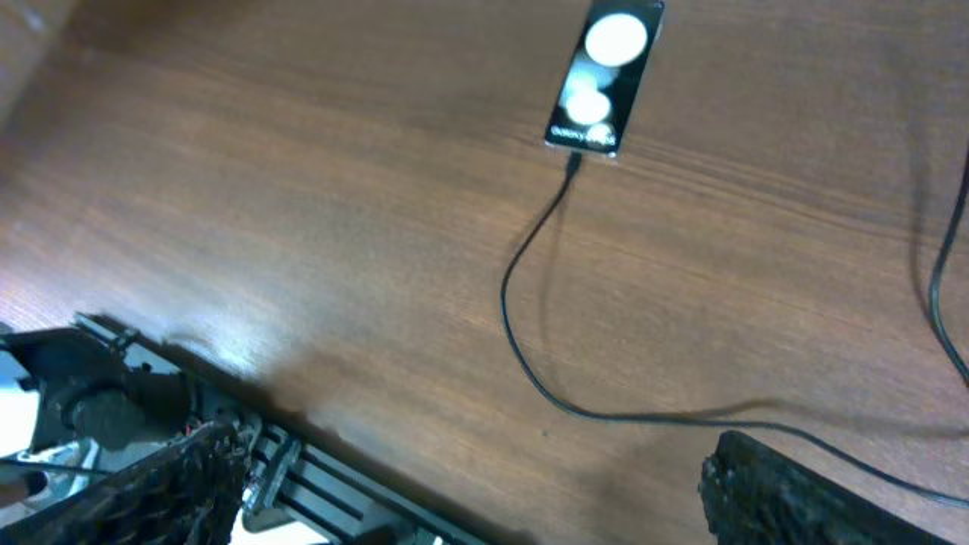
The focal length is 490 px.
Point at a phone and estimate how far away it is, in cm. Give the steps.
Location: (624, 21)
Opposite edges: (571, 61), (639, 85)
Span in pixels = √((639 - 571)² + (85 - 61)²) = 72 px
True span ≈ 7.0 cm
Distance from the camera = focal length · true span / span in pixels = 490 · 7.0 / 72 = 47.6 cm
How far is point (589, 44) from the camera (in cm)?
47.8
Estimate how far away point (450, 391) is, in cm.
42.6
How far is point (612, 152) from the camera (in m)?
0.439
